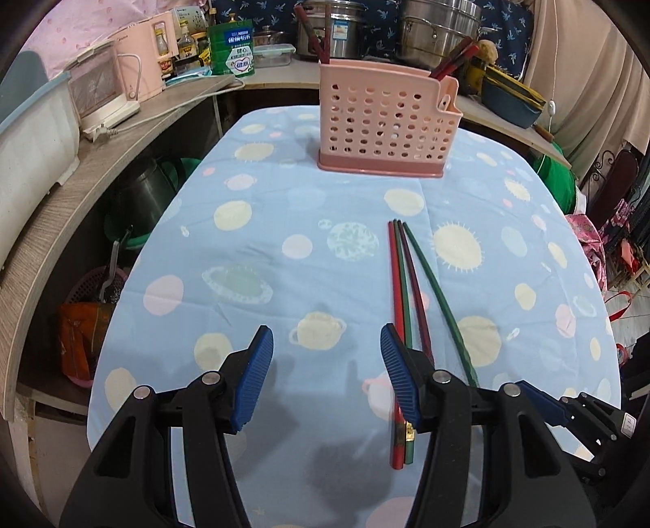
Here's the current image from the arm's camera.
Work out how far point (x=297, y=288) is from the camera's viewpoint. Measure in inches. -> 8.6 inches
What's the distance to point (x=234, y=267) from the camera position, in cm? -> 22.8 centimeters
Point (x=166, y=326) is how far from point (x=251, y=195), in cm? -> 18.0 centimeters
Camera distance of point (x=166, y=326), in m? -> 0.189 meters
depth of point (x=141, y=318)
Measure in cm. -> 19.0 centimeters
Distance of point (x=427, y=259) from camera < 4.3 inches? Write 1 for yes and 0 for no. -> 0
